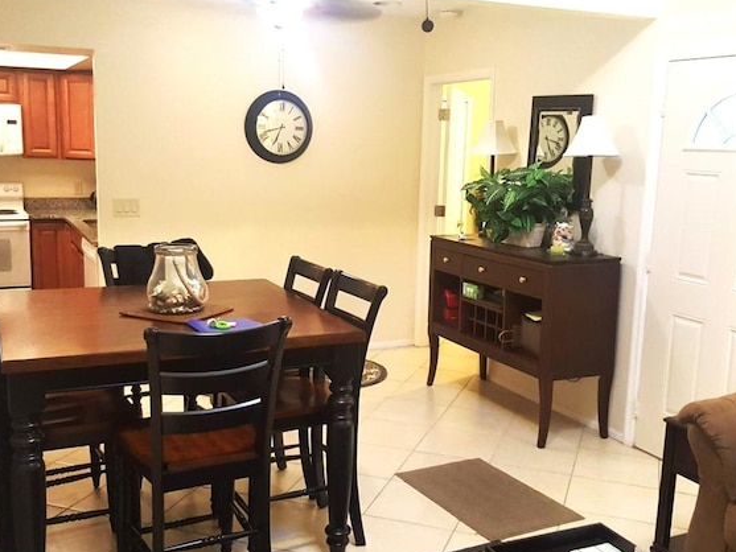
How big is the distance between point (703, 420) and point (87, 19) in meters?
3.99

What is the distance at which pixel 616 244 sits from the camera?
4.01 metres

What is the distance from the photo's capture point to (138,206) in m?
4.81

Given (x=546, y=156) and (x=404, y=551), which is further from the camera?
(x=546, y=156)

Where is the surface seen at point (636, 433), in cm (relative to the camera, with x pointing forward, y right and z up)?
(396, 140, -83)

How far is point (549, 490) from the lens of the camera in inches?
136

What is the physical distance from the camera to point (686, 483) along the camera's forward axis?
3.52 meters

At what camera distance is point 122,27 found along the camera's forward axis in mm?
4598

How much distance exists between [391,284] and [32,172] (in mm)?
3736

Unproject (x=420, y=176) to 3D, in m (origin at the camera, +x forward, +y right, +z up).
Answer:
(5.70, 0.40, 0.75)

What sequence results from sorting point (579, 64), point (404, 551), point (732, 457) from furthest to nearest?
point (579, 64), point (404, 551), point (732, 457)

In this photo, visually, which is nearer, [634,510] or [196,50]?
[634,510]

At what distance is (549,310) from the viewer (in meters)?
3.79

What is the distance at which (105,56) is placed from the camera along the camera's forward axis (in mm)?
4585

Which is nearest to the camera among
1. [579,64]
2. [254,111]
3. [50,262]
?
[579,64]

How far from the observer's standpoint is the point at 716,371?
3.47 meters

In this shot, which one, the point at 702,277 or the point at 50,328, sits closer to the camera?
the point at 50,328

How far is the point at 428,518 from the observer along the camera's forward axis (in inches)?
124

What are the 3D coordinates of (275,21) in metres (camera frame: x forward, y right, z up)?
(5.00, -0.61, 1.66)

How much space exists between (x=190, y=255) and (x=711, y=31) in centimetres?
249

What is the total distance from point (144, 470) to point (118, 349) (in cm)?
38

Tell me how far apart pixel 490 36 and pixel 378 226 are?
1565mm

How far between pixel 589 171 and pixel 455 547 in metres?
2.15
